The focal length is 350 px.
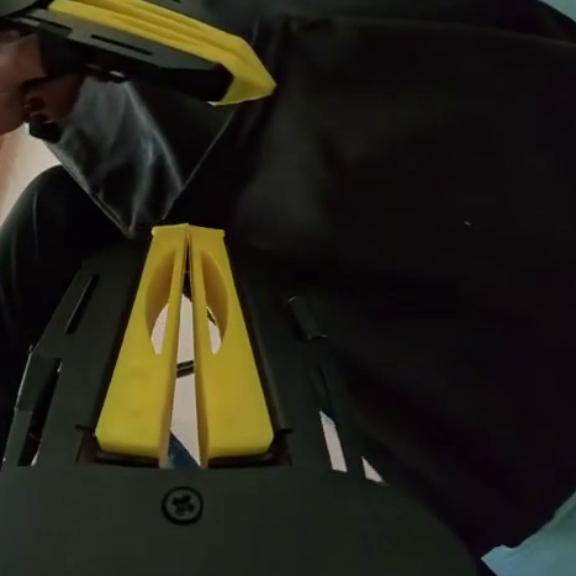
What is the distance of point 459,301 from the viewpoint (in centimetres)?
18.7

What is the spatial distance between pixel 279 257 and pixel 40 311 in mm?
322

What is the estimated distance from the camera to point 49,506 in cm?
4.0

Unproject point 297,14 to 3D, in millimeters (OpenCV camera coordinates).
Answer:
(22, -212, 228)

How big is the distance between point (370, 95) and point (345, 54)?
0.127 feet

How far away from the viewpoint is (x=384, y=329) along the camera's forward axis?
0.207 meters

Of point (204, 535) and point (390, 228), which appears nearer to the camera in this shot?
point (204, 535)

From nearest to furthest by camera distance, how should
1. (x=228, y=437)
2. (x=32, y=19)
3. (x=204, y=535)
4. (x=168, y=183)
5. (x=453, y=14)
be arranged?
(x=204, y=535), (x=228, y=437), (x=32, y=19), (x=453, y=14), (x=168, y=183)

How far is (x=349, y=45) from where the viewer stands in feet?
0.694

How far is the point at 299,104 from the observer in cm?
23.0

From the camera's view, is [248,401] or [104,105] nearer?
[248,401]

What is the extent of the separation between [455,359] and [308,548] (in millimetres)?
165

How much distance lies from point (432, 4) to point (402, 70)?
59 millimetres

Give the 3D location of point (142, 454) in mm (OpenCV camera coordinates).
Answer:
(-26, 33, 59)

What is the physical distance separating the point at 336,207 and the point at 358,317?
0.222ft

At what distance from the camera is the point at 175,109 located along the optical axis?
0.920ft

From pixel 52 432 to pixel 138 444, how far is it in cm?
1.7

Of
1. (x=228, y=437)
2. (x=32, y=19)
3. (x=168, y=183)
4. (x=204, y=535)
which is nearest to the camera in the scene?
(x=204, y=535)

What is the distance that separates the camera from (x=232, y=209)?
0.252 metres

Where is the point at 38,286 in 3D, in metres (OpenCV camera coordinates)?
(-0.302, 0.005, 0.354)

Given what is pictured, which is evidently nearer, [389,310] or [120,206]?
[389,310]

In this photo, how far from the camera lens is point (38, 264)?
0.354 meters

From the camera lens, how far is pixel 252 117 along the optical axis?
0.248 m
